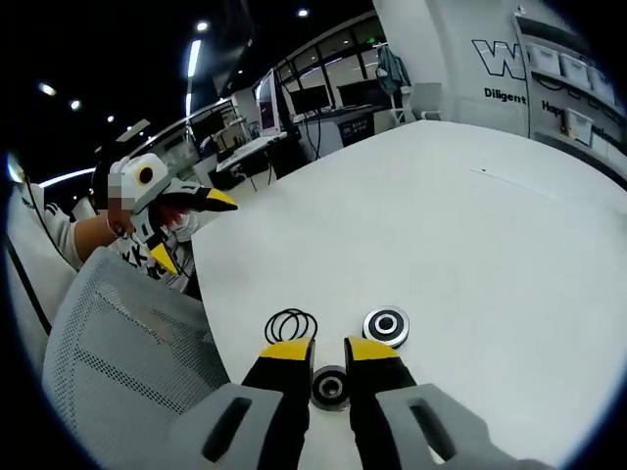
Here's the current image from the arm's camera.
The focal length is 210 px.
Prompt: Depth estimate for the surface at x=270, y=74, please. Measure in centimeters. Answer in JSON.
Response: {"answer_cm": 50.4}

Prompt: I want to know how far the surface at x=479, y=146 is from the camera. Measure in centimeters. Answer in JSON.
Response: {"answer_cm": 46.1}

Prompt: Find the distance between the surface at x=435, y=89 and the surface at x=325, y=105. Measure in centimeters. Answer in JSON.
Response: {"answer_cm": 147.8}

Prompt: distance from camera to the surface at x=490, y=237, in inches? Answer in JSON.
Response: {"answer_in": 8.5}

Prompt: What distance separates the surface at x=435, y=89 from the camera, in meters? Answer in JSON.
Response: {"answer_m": 1.484}

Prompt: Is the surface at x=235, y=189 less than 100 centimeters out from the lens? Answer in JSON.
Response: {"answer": false}

